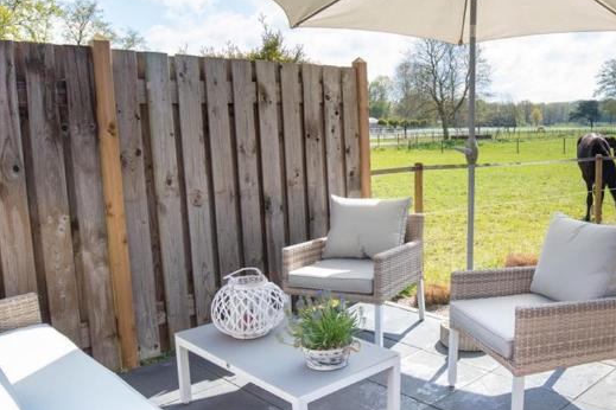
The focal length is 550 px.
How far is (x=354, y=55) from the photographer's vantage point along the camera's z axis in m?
4.42

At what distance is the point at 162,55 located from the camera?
3527mm

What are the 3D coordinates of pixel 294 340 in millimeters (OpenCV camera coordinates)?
(-38, 549, 2251)

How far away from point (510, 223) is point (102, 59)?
22.1ft

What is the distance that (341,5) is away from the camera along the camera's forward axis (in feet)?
11.2

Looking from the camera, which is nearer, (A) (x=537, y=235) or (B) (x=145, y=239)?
(B) (x=145, y=239)

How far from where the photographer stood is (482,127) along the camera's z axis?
91.0 ft

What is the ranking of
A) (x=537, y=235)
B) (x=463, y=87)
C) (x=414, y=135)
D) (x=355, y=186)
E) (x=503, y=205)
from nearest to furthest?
(x=355, y=186), (x=537, y=235), (x=503, y=205), (x=463, y=87), (x=414, y=135)

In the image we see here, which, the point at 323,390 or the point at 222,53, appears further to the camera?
the point at 222,53

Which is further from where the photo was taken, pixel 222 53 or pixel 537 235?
pixel 222 53

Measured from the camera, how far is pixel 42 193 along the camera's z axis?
317 centimetres

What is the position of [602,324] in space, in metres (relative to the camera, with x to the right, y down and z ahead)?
(1.29, 0.52, 2.21)

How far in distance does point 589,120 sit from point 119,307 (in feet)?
121

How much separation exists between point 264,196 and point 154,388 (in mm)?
1478

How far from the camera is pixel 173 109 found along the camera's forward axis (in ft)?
11.7

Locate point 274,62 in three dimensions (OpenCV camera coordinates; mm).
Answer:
(-208, -1011, 3939)

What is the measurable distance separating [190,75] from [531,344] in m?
2.60

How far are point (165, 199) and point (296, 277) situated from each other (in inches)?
37.1

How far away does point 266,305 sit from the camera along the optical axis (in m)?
2.52

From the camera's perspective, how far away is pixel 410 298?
4.29m

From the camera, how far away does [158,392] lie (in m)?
3.05

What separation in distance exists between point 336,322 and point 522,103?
30.9 m

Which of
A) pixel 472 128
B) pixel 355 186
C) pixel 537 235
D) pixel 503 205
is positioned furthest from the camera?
pixel 503 205
